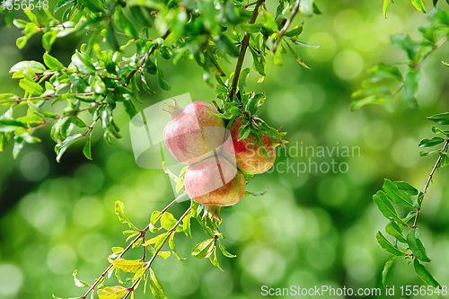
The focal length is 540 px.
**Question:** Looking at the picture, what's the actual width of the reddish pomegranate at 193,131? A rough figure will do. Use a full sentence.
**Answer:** A grasp on the reddish pomegranate at 193,131 requires a jaw opening of about 7 centimetres.

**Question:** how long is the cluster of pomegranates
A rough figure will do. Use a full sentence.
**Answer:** Judging from the image, the cluster of pomegranates is about 14 centimetres long.

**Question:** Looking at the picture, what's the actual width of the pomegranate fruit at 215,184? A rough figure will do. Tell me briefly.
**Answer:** For the pomegranate fruit at 215,184, the width is 7 centimetres.

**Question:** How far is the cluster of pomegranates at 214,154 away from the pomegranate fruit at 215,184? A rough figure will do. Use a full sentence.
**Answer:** Between the cluster of pomegranates at 214,154 and the pomegranate fruit at 215,184, the distance is 4 centimetres.

